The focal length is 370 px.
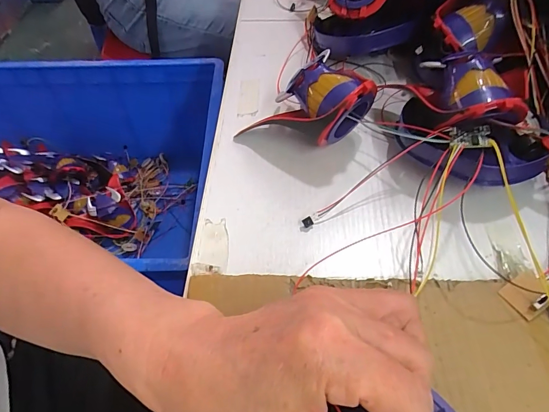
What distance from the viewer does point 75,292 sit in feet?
0.669

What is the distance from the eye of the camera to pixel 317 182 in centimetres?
29.8

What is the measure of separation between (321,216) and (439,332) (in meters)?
0.107

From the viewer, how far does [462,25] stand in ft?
1.080

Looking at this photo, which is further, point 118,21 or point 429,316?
point 118,21

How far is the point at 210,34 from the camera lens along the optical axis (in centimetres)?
79.2

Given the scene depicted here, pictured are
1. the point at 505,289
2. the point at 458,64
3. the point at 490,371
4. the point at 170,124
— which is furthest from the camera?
the point at 170,124

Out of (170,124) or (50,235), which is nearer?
(50,235)

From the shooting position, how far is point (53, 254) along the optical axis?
9.07 inches

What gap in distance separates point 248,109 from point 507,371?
278 millimetres

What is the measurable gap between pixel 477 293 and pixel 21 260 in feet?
0.925

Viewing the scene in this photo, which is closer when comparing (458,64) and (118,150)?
(458,64)

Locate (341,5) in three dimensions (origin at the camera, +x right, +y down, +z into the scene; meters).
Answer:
(0.066, -0.197, 0.365)

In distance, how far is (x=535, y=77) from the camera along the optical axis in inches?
11.86

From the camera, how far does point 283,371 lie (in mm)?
135

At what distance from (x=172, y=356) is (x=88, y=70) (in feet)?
2.147

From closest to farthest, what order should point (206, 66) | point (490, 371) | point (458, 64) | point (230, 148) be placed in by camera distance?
point (490, 371)
point (458, 64)
point (230, 148)
point (206, 66)

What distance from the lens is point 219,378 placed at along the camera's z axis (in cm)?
14.5

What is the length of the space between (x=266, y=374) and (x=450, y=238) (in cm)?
18.4

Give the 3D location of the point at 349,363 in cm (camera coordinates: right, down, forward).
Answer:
(2.7, 5.6, 13.2)

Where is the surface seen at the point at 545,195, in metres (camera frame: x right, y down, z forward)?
(0.207, -0.008, 0.284)

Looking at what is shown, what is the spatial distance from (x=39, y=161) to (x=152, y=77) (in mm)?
304

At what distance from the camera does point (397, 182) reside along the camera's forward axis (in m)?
0.297
